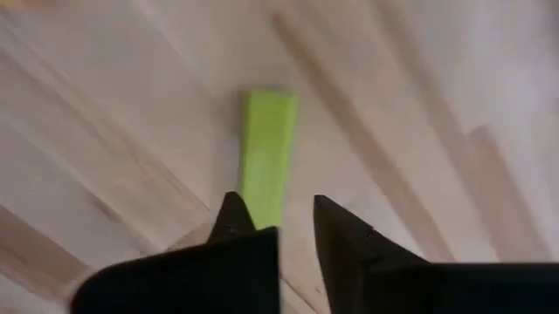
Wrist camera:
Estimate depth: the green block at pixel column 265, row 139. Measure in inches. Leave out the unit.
6.0
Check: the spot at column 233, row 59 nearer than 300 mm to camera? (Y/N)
Y
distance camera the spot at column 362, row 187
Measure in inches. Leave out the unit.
6.9
